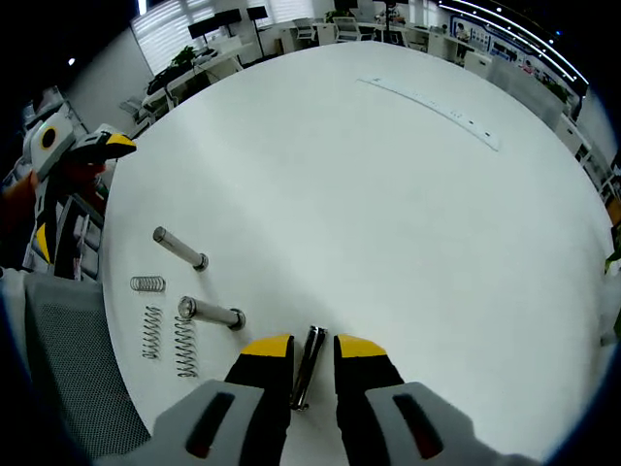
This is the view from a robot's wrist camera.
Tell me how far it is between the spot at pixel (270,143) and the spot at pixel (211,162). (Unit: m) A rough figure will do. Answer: 0.08 meters
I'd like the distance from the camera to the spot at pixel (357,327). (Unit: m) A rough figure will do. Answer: 0.13 meters
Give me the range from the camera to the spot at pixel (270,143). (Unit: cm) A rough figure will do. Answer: 23 centimeters
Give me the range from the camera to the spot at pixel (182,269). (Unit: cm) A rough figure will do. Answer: 16 centimeters
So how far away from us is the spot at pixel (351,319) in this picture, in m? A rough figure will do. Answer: 0.13 meters
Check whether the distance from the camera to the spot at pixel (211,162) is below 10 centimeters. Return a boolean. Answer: false
